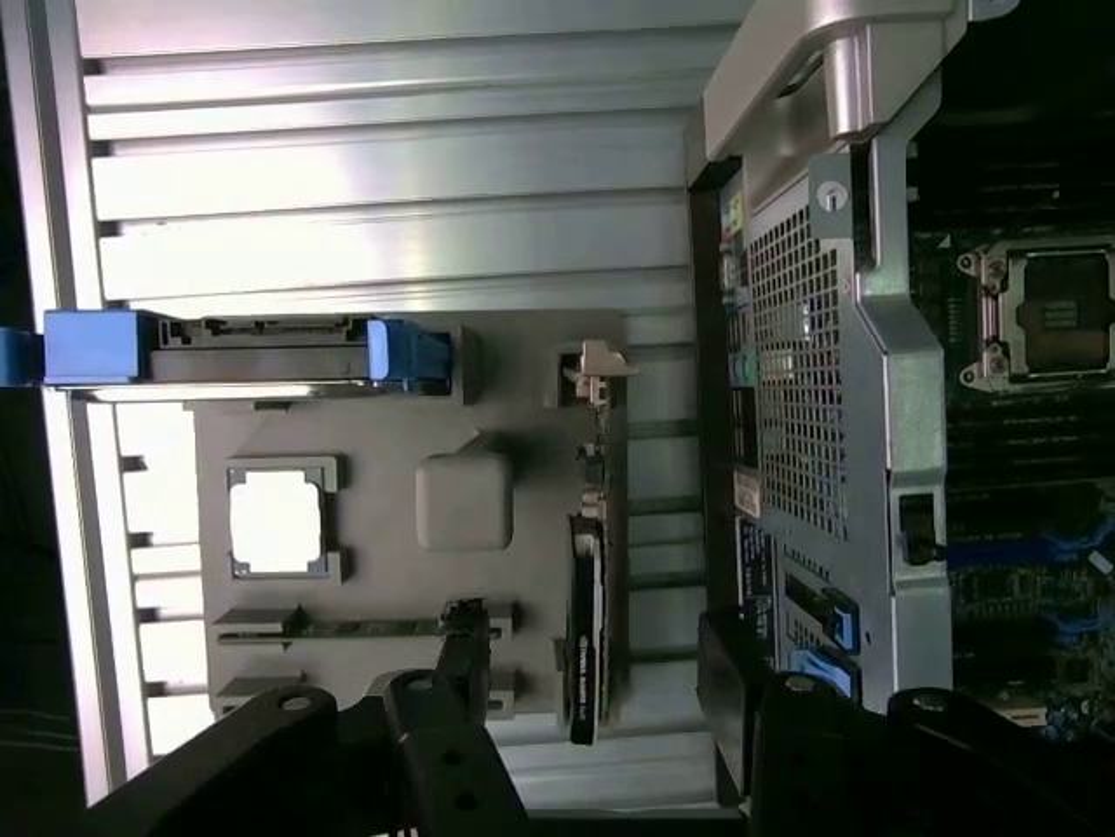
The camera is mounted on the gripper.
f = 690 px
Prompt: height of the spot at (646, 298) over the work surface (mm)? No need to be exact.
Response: 0mm

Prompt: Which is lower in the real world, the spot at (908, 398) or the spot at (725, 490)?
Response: the spot at (725, 490)

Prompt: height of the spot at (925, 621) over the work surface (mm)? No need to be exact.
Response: 169mm

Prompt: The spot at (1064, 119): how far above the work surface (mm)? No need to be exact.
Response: 20mm

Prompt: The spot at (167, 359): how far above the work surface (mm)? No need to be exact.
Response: 155mm

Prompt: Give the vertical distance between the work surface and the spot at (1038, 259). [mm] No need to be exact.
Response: 19mm

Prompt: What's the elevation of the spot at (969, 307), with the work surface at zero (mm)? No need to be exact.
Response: 18mm

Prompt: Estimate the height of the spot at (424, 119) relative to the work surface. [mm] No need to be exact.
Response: 0mm

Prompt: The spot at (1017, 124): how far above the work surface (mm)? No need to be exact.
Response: 20mm

